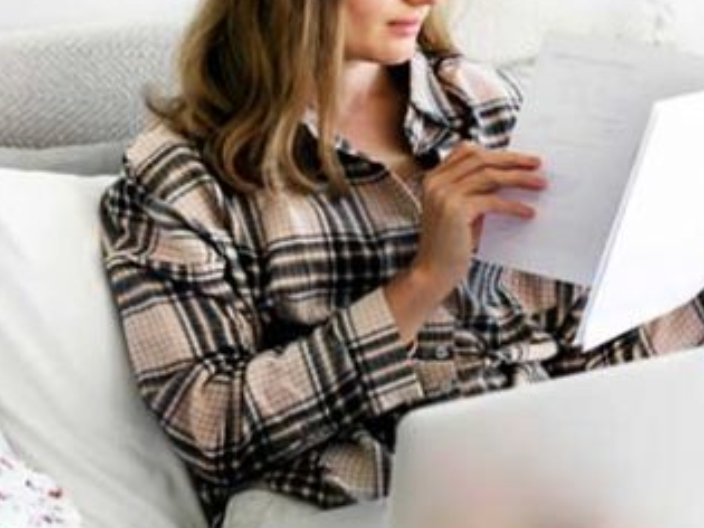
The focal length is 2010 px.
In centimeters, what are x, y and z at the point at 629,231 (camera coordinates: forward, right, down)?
(149, 21, -2)

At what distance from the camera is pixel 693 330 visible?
1.79m

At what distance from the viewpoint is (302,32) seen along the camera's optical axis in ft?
5.73

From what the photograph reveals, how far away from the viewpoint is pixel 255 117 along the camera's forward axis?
1.76 meters

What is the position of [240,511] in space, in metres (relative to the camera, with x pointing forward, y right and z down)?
(1.72, -0.09, 0.21)

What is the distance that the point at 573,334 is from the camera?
72.1 inches

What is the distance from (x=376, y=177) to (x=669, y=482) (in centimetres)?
47

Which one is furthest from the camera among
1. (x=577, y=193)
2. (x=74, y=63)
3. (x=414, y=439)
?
(x=74, y=63)

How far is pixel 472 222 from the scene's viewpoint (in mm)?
1669

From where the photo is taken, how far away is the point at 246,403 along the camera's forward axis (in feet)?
5.50

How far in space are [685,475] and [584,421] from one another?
154 mm

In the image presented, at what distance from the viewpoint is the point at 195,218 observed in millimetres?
1722

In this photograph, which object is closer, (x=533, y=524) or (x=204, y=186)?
(x=533, y=524)

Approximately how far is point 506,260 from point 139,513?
1.25 feet

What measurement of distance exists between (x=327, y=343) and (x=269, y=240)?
0.39 ft

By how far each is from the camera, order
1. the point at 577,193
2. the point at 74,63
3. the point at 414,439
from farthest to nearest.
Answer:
the point at 74,63 → the point at 577,193 → the point at 414,439

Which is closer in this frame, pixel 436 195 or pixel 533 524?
pixel 533 524

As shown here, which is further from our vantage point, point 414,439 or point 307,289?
point 307,289

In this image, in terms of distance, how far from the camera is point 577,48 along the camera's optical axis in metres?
1.59

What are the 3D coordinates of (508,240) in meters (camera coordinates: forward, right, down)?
(1.67, 0.13, -0.02)

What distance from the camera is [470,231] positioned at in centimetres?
167

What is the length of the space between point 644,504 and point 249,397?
370mm

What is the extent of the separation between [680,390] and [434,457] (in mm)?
186
